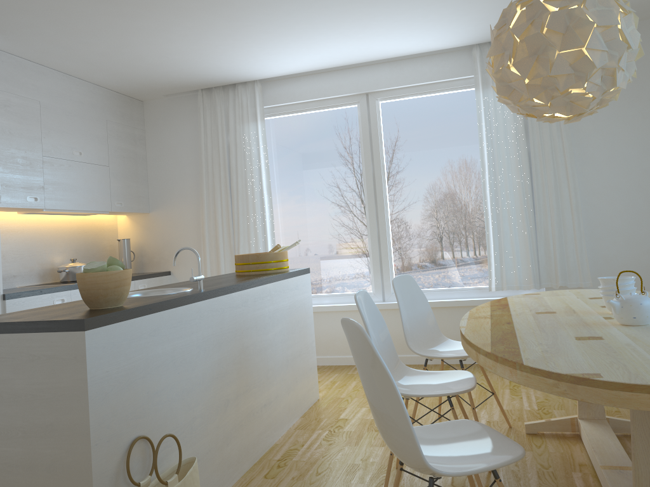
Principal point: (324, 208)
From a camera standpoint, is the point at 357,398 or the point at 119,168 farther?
the point at 119,168

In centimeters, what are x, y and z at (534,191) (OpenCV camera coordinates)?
(172, -13, 460)

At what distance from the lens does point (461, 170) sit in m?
4.95

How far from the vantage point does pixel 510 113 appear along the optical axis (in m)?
4.69

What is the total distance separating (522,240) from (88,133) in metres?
3.82

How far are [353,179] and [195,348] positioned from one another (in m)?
2.99

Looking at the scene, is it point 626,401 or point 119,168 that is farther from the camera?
point 119,168

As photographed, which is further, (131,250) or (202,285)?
(131,250)

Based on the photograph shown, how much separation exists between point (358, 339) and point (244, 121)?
3.98 meters

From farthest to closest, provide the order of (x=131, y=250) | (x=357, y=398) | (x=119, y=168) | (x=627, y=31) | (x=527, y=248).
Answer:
(x=131, y=250)
(x=119, y=168)
(x=527, y=248)
(x=357, y=398)
(x=627, y=31)

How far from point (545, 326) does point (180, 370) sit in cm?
152

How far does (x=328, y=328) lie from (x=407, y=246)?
1.04m

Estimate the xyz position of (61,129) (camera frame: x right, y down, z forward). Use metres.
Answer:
(-2.17, -0.65, 4.61)

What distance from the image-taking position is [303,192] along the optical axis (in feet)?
17.6

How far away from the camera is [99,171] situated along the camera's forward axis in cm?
503

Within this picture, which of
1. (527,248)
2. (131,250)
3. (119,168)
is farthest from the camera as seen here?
(131,250)

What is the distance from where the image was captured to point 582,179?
4.58 m

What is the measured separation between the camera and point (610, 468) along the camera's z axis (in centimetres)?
236

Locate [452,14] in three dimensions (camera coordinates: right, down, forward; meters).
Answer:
(0.93, -1.40, 4.06)

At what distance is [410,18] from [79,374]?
10.8 feet

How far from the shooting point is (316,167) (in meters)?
5.33

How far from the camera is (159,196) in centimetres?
569

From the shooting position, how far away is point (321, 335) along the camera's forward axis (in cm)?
516
